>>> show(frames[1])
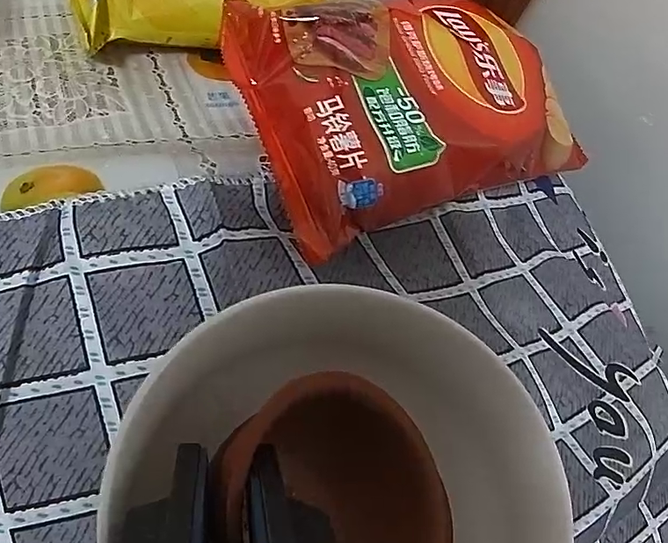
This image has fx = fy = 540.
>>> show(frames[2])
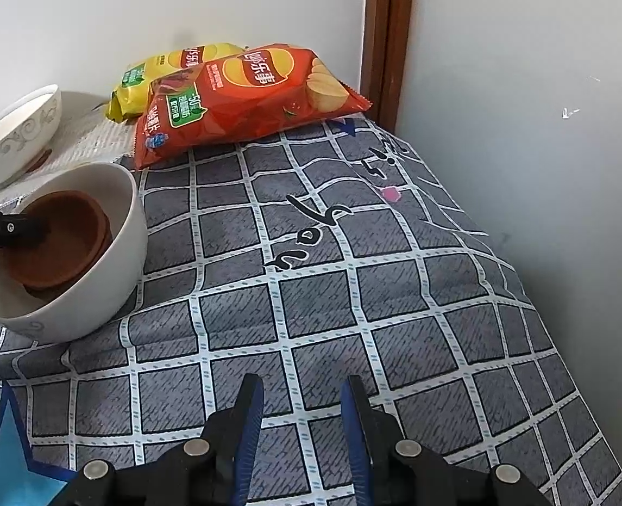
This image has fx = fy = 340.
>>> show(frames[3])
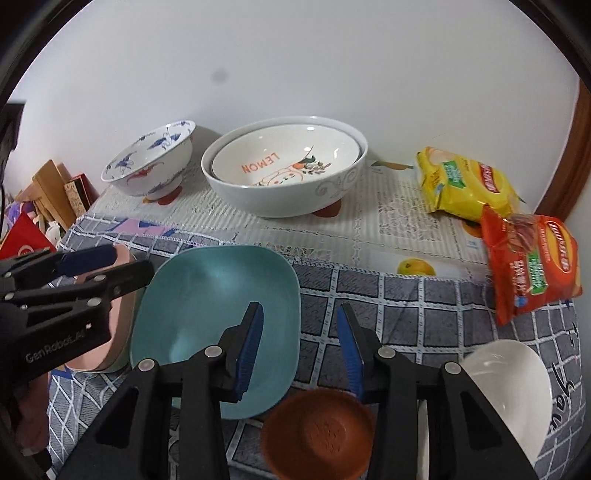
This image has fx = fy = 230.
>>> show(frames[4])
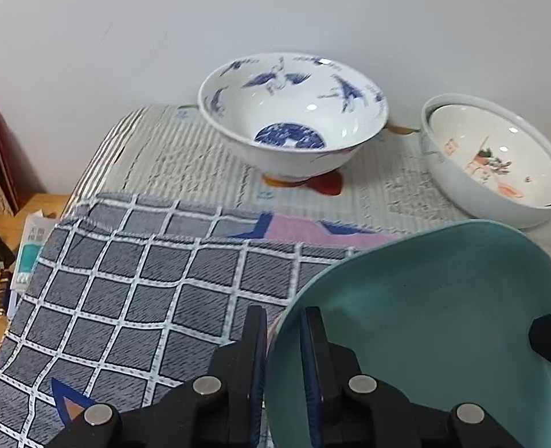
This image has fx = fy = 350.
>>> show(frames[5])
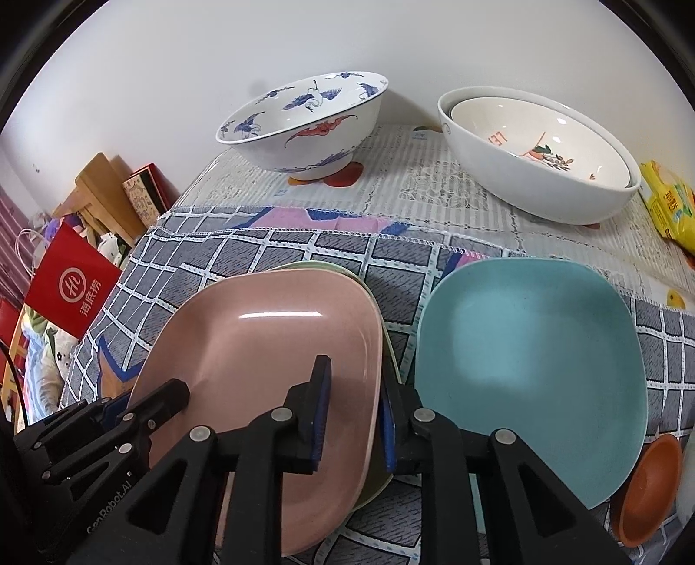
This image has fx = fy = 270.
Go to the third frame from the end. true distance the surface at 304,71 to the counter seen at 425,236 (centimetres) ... 27.8
